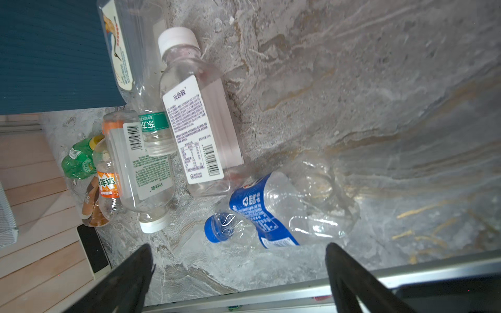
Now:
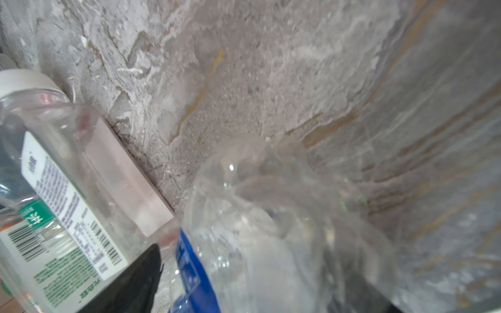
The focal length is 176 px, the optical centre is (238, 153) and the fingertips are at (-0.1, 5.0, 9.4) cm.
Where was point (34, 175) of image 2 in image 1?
[175, 101]
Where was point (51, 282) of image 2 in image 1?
[139, 170]
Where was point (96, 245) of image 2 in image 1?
[200, 160]
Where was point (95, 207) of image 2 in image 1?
[215, 137]
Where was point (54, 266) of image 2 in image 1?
[142, 161]
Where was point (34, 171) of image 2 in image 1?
[177, 98]
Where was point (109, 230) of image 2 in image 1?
[218, 152]
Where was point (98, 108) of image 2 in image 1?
[217, 67]
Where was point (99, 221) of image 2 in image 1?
[215, 146]
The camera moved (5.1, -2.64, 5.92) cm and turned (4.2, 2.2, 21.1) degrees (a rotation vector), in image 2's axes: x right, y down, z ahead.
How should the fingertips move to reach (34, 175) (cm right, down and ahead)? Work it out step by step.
Match in image 1: (175, 101)
Lens distortion: small
Without the rotation = (175, 101) rotated by (-4.2, -2.2, -21.1) degrees = (156, 141)
Parallax in x = 156 - 34 = 122 px
Pixels from centre = 156 - 238 = -82 px
Depth = (focal length * move right - pixels from centre * move ahead) / parallax = (176 * 5.1 - (-82) * 5.92) / 122 = (897.6 - (-485.44)) / 122 = 1383.04 / 122 = 11.3 cm
Right of the camera = (x - centre x) * depth / focal length = (34 - 238) * 11.3 / 176 = -13.1 cm
Down from the camera = (y - centre y) * depth / focal length = (175 - 153) * 11.3 / 176 = 1.4 cm
Offset = (right, down, depth) - fingertips = (-13.1, 1.4, 11.3) - (-0.1, 5.0, 9.4) = (-13.0, -3.6, 1.9) cm
Between the fingers? no
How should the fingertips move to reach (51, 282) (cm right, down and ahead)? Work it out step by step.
Match in image 1: (139, 170)
Lens distortion: small
Without the rotation = (139, 170) rotated by (-4.2, -2.2, -21.1) degrees = (144, 221)
Parallax in x = 144 - 51 = 93 px
Pixels from centre = 144 - 238 = -94 px
Depth = (focal length * move right - pixels from centre * move ahead) / parallax = (176 * 5.1 - (-94) * 5.92) / 93 = (897.6 - (-556.48)) / 93 = 1454.08 / 93 = 15.6 cm
Right of the camera ≈ -16.6 cm
Down from the camera ≈ 10.8 cm
Offset = (right, down, depth) - fingertips = (-16.6, 10.8, 15.6) - (-0.1, 5.0, 9.4) = (-16.5, 5.8, 6.2) cm
Between the fingers? no
